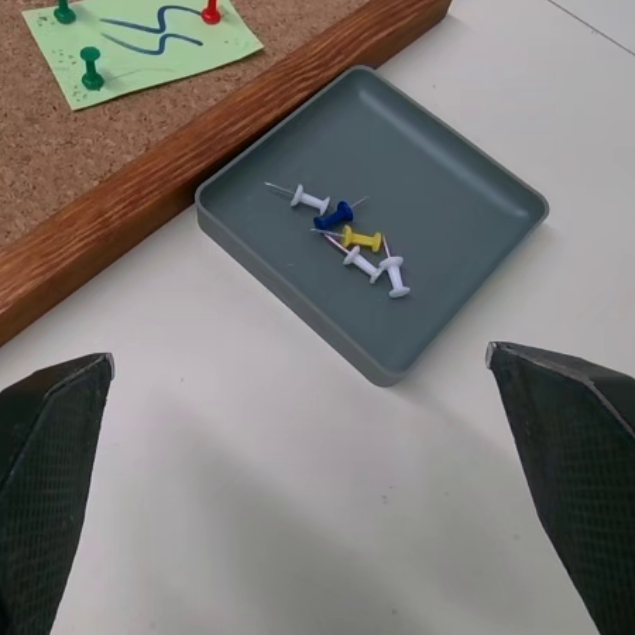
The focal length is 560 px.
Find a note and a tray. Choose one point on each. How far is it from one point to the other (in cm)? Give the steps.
Note: pixel (141, 37), depth ~ 20.9 cm
Tray: pixel (469, 182), depth ~ 20.4 cm
Offset across the image ~ 13.4 cm
Depth offset = 20.9 - 20.4 = 0.5 cm
Total distance = sqrt(offset across the image**2 + depth offset**2) = sqrt(13.4**2 + 0.5**2) = 13.4 cm
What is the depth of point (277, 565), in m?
0.15
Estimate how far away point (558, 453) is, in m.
0.08
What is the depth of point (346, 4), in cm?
22.5
